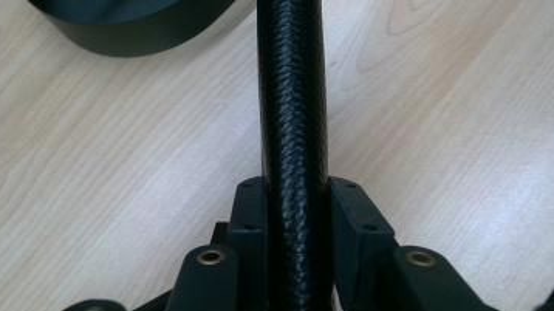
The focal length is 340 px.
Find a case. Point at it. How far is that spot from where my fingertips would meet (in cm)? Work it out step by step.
Where the fingertips would meet: pixel (291, 208), depth ≈ 11.4 cm
Case: pixel (291, 116), depth ≈ 9.8 cm
Forward = object depth - fingertip depth = 9.8 - 11.4 = -1.6 cm
Right of the fingertips ≈ -0.1 cm
Down from the fingertips ≈ -2.8 cm
Straight-line distance = sqrt(forward^2 + right^2 + down^2) = sqrt((-1.6)^2 + (-0.1)^2 + (-2.8)^2) = 3.2 cm
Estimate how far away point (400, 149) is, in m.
0.181
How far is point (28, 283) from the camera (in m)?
0.189
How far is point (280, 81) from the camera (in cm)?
10.2
